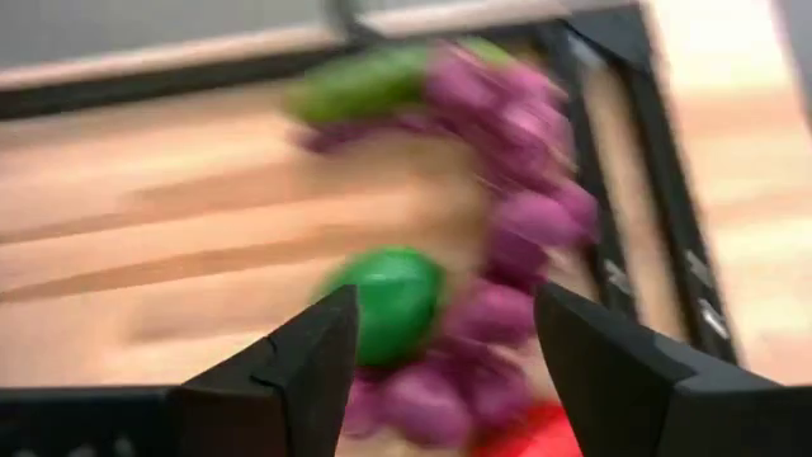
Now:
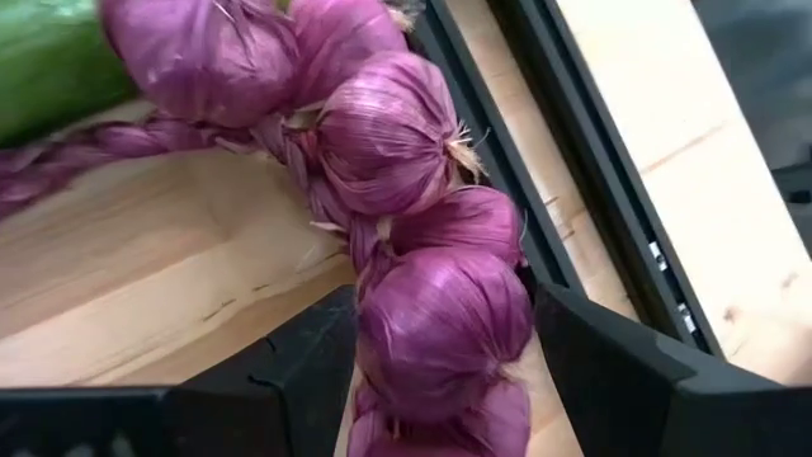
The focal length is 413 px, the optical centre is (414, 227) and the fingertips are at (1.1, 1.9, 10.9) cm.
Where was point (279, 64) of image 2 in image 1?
[486, 100]
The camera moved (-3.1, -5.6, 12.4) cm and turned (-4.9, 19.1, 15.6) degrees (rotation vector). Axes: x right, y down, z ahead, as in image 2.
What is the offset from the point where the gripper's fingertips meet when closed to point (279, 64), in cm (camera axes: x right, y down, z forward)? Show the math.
Match in image 1: (486, 100)
Lens distortion: small, but the point shifts too little to triangulate reliably
Estimated depth ≈ 12.3 cm
Right of the camera = (x − centre x) × depth / focal length = (279 − 414) × 12.3 / 413 = -4.0 cm
Down from the camera = (y − centre y) × depth / focal length = (64 − 227) × 12.3 / 413 = -4.9 cm
From the fingertips = (right, down, depth) − fingertips = (-4.0, -4.9, 12.3) − (1.1, 1.9, 10.9) = (-5.1, -6.8, 1.4) cm
Between the fingers? no
